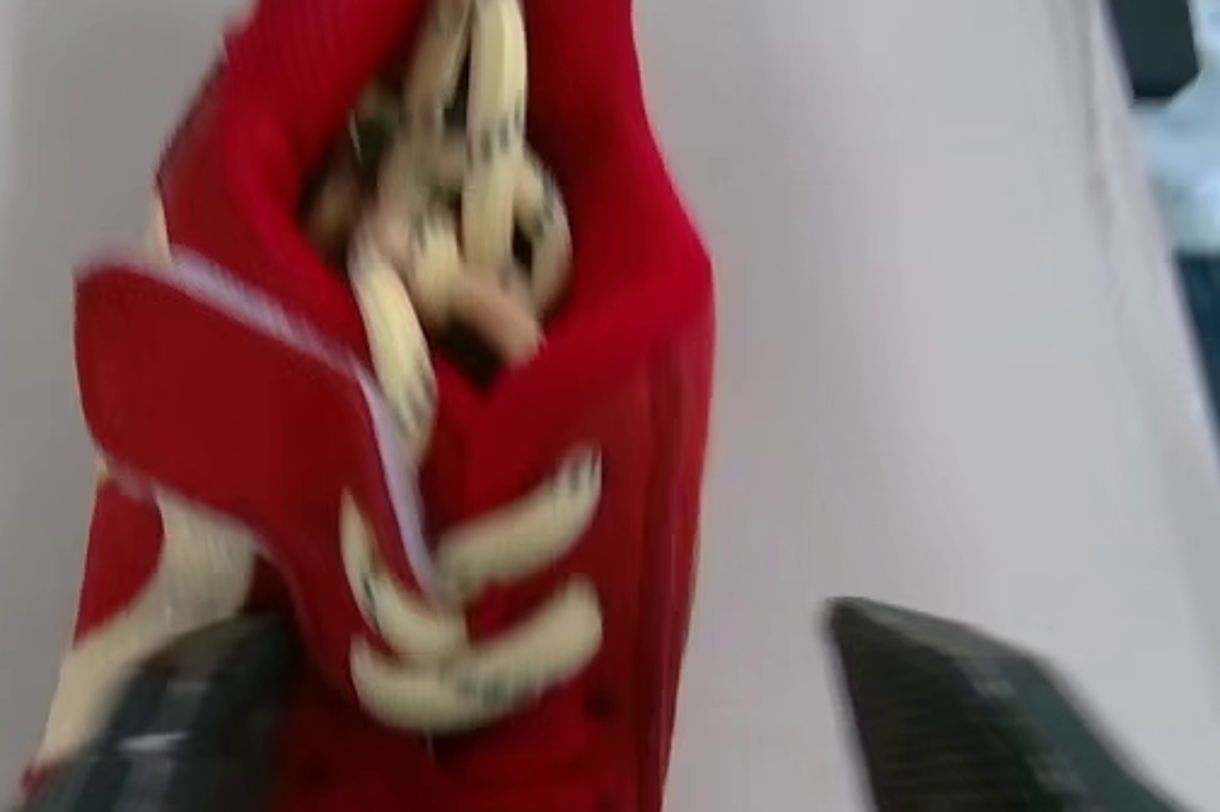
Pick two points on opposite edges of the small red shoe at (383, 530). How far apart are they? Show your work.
Physical size ≈ 6.6 cm
Opposite edges: (98, 513), (693, 550)
Size in the image = √((693 − 98)² + (550 − 513)²) = 596 px
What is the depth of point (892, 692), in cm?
8.9
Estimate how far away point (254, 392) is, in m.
0.087
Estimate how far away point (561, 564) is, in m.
0.094
